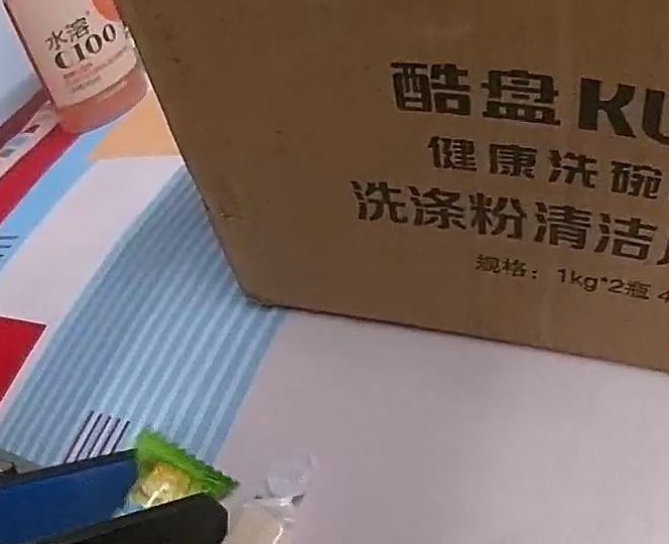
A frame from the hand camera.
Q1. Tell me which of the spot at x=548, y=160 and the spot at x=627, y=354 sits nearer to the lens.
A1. spot at x=548, y=160

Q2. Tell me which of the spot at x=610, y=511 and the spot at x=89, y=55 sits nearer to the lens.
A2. spot at x=610, y=511

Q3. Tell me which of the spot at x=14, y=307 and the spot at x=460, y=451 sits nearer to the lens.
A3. spot at x=460, y=451

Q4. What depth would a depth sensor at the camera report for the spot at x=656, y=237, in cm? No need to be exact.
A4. 13

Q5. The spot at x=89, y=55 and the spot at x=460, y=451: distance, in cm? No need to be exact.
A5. 31

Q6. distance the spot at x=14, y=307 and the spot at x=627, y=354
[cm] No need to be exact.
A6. 25

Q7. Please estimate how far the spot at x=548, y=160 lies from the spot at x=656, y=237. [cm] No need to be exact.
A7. 3

